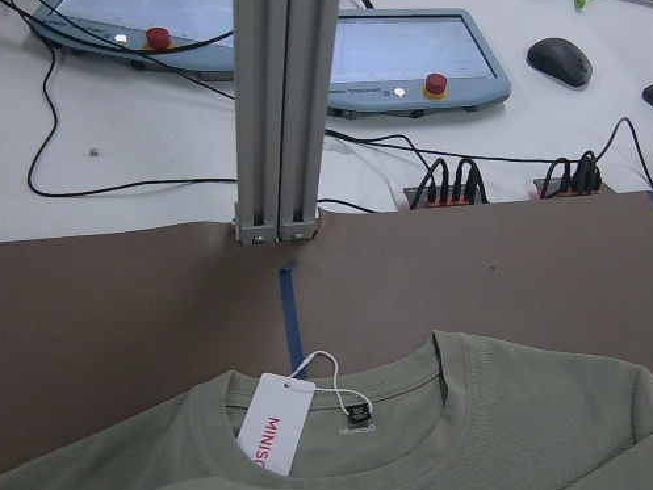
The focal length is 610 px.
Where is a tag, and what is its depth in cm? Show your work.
Position in the image: (270, 434)
Endpoints: (260, 465), (287, 378)
Span in the image = sqrt((287 - 260)^2 + (465 - 378)^2) = 91 px
Real span: about 6.5 cm
Distance = focal length * real span / span in the image = 610 * 6.5 / 91 = 43.6 cm
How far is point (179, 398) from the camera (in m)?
0.426
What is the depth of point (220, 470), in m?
0.400
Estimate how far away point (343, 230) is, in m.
0.554
